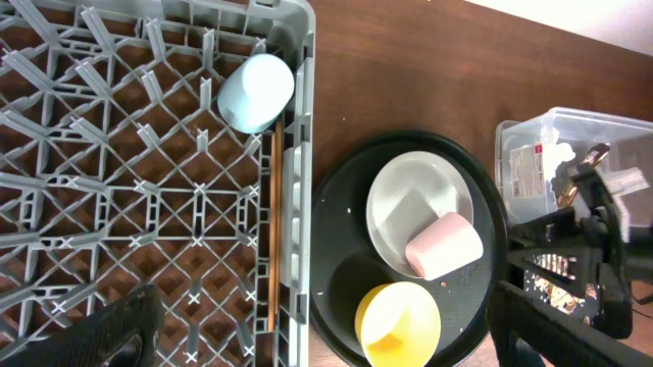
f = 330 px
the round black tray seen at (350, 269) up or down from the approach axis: down
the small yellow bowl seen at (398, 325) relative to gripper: 0.101 m to the right, then 0.315 m down, then 0.262 m forward
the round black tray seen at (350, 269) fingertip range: 0.380 m
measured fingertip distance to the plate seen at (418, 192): 0.440 m
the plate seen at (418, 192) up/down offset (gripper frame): 0.164 m down
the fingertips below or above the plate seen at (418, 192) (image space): below
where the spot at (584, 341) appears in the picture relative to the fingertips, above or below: below
